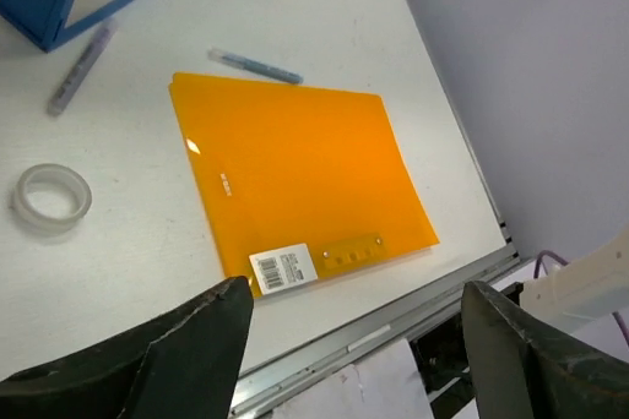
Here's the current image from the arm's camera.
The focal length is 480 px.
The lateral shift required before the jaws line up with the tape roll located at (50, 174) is 25.2 centimeters to the left.
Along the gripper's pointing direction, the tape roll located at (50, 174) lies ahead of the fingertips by 19.4 centimeters.
